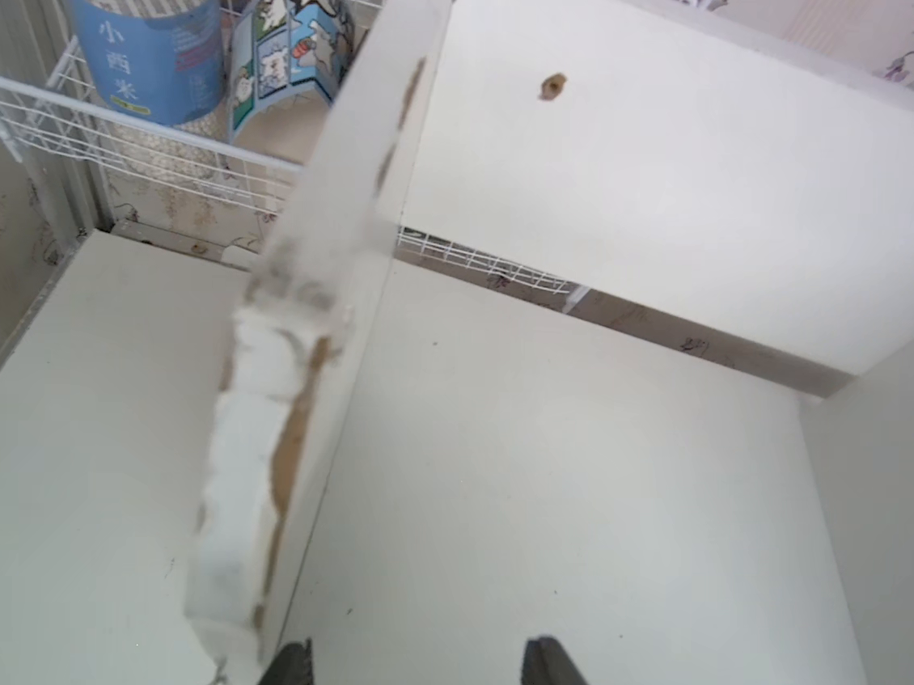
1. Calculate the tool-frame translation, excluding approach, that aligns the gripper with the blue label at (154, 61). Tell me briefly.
That's 10.9 centimeters left and 8.8 centimeters up.
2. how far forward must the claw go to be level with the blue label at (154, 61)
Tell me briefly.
I'd say 18.6 centimeters.
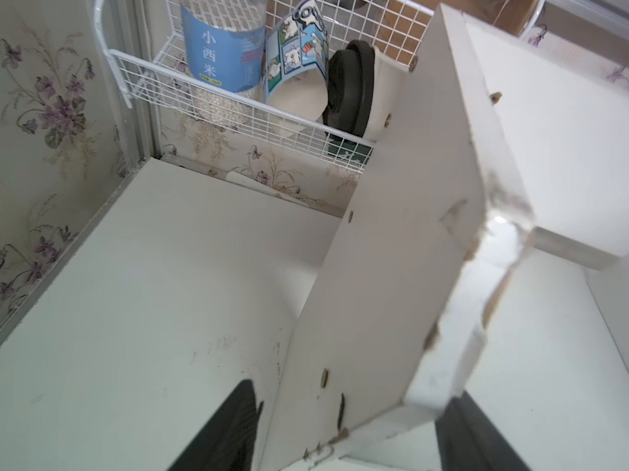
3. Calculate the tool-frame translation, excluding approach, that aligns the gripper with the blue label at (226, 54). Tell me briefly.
That's 9.0 centimeters left and 8.4 centimeters up.
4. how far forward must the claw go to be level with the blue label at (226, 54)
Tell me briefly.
I'd say 19.2 centimeters.
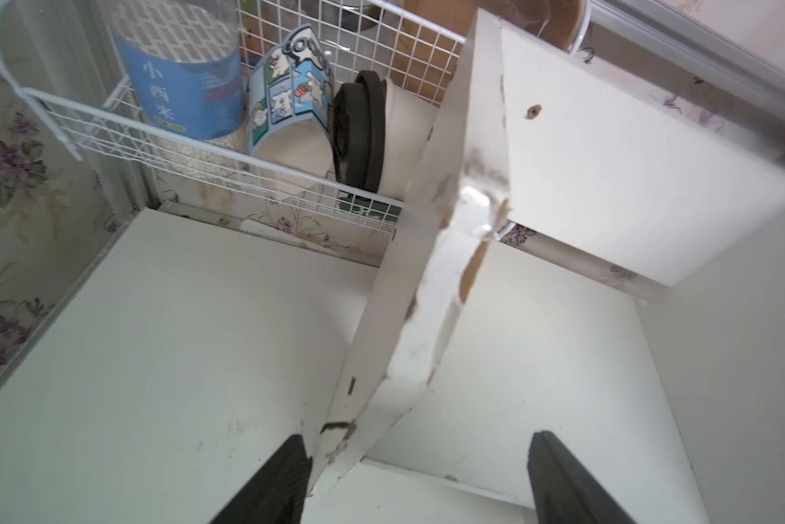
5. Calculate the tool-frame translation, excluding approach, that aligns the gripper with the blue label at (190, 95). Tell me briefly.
That's 13.1 centimeters left and 8.6 centimeters up.
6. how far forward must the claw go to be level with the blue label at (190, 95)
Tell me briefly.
I'd say 14.0 centimeters.
